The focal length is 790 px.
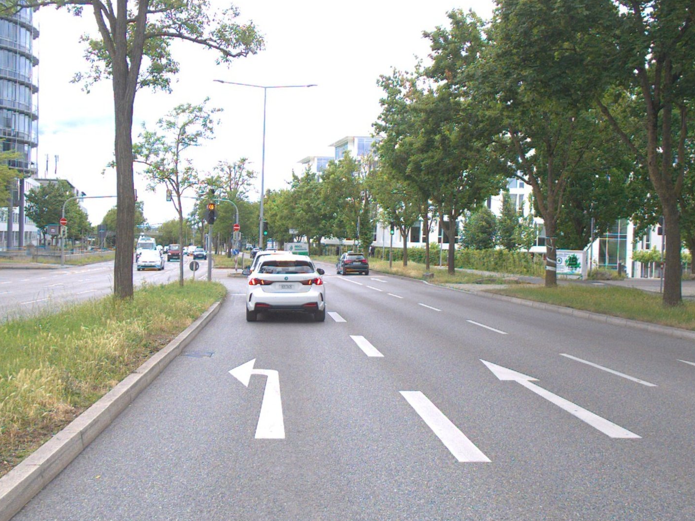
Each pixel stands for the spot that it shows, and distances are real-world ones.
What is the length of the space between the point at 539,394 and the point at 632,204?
35987 mm

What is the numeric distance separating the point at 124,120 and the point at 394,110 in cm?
2685

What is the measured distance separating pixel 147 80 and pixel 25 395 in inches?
496

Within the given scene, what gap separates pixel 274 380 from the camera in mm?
9479

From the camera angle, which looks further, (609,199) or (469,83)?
(609,199)

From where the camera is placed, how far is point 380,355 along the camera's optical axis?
12.0 m

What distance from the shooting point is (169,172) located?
86.9 ft

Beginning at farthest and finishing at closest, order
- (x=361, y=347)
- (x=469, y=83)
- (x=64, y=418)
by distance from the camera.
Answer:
(x=469, y=83) → (x=361, y=347) → (x=64, y=418)

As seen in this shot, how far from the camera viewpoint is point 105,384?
315 inches

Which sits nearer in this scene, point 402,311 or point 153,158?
point 402,311

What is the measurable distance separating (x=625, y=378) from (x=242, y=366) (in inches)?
192

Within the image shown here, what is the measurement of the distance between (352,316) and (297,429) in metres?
12.4

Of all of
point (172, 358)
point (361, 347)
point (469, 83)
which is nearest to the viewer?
point (172, 358)

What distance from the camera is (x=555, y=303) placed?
2215 centimetres

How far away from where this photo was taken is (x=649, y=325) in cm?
1643

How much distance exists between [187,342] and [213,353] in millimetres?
643

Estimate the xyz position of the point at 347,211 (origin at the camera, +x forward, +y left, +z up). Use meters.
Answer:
(77.10, 0.07, 4.49)

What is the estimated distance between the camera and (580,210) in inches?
1663

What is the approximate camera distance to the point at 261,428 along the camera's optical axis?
6.94m

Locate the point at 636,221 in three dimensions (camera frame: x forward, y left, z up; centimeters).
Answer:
(4604, -1646, 211)

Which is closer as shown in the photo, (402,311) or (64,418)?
(64,418)

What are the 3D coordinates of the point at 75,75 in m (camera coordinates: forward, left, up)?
(17.55, 6.13, 3.97)

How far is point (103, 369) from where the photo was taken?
869 cm
